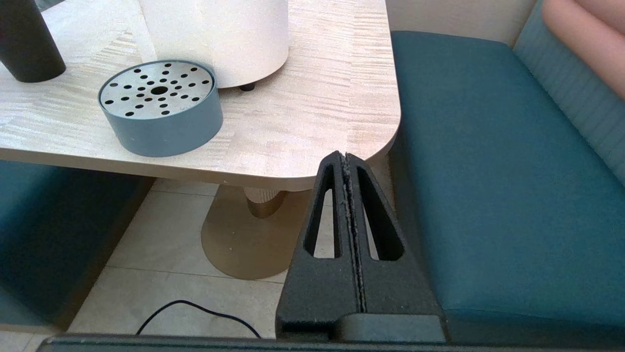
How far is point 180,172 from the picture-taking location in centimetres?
33.1

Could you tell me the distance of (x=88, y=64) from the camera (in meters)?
0.48

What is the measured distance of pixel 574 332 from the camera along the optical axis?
55.8 cm

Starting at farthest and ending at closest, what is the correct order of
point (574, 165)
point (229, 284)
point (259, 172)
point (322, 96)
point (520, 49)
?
point (520, 49) > point (229, 284) > point (574, 165) > point (322, 96) > point (259, 172)

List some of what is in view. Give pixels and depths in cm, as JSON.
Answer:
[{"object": "round perforated drip tray", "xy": [158, 105], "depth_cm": 31.7}]

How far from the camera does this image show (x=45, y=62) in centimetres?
42.2

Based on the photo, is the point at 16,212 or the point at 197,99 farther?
the point at 16,212

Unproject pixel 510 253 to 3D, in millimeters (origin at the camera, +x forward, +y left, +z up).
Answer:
(606, -389, -148)

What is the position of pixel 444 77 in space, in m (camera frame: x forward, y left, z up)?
(1.074, -0.456, 0.345)

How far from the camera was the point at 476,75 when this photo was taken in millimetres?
1090

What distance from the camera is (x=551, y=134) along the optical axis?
86.9 centimetres

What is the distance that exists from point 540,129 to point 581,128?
0.733 ft

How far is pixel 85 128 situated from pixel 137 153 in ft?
0.35

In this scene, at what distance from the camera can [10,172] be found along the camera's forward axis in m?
0.73

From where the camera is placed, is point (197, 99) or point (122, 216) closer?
point (197, 99)

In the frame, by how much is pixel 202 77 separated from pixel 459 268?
0.54 m

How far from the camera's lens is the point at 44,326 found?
2.725ft

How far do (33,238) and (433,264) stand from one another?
0.89 m
